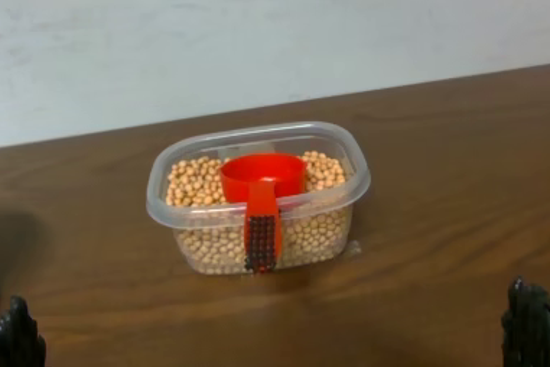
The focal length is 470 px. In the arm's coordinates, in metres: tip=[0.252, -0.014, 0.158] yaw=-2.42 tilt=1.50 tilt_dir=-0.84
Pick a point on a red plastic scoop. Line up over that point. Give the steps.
Red plastic scoop: at (266, 182)
Where the gripper would land: below the picture
Error right in the picture ≈ -0.006 m
Error up in the picture ≈ 0.216 m
Picture right, in the arm's axes = (cos(yaw), sin(yaw)) = (cos(-2.42), sin(-2.42)) = (-0.751, -0.661)
Picture up, in the arm's axes = (-sin(yaw), cos(yaw)) = (0.661, -0.751)
Move = error right × picture right + error up × picture up = -0.006 × (-0.751, -0.661) + 0.216 × (0.661, -0.751) = (0.147, -0.158) m
Target = tip + move = (0.252, -0.014) + (0.147, -0.158) = (0.399, -0.172) m
Distance to move = √(0.147² + (-0.158)²) = 0.216 m
Lined up already (within 0.02 m)? 0.216 ≥ 0.02, so no
